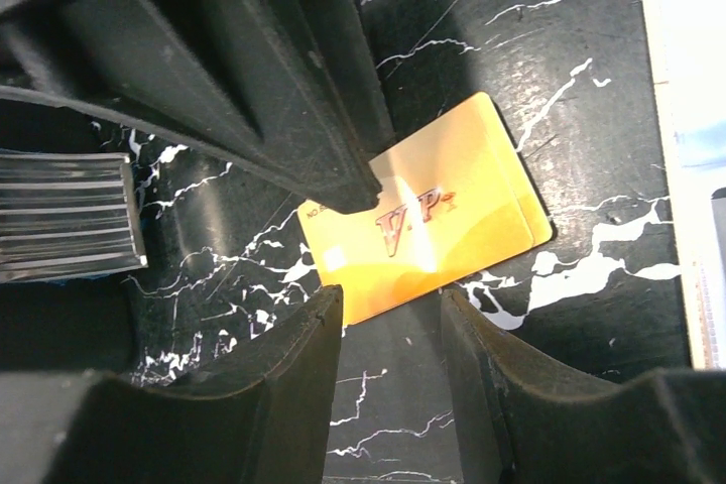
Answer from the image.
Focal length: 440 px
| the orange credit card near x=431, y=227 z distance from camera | 15.7 cm |
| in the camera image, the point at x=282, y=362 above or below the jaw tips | below |
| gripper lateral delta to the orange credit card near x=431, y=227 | 1.5 cm right |
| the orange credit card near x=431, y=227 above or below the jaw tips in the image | above |
